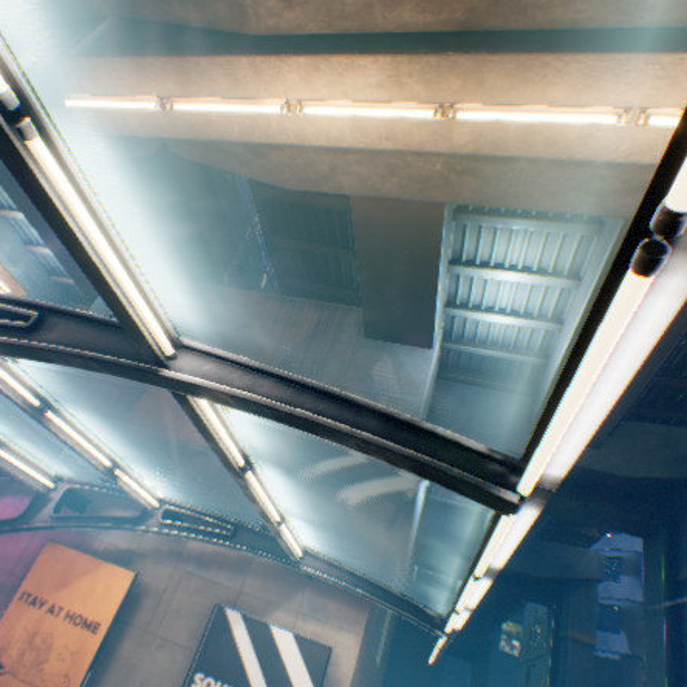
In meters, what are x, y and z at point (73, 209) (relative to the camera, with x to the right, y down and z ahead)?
(-1.74, -0.85, 3.09)

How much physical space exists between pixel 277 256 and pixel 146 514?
878cm

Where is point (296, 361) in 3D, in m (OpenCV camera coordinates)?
(-1.52, 0.58, 15.15)

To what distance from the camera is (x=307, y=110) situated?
8206mm

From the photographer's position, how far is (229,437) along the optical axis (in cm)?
593

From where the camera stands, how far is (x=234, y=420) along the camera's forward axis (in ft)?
46.2

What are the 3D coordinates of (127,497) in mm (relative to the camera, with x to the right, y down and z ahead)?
(-5167, 3675, 11231)

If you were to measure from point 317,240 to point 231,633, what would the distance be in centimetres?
1063

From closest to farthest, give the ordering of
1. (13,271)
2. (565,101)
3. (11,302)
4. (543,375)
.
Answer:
(11,302) < (565,101) < (543,375) < (13,271)

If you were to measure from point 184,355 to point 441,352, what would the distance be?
13988 millimetres

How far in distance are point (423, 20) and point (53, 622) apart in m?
13.6

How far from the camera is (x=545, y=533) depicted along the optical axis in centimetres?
2768

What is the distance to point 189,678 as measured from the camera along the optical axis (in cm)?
951

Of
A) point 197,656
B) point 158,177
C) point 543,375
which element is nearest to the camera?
point 197,656

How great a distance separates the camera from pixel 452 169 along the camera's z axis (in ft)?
30.1

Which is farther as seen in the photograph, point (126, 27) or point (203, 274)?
point (203, 274)

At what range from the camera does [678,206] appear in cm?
154

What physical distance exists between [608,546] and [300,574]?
2924 cm

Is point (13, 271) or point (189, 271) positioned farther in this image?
point (13, 271)

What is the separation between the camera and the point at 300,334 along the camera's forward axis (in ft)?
51.7

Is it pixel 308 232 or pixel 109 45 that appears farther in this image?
pixel 308 232

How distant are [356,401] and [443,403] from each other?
14553 mm

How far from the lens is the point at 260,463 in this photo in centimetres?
1319
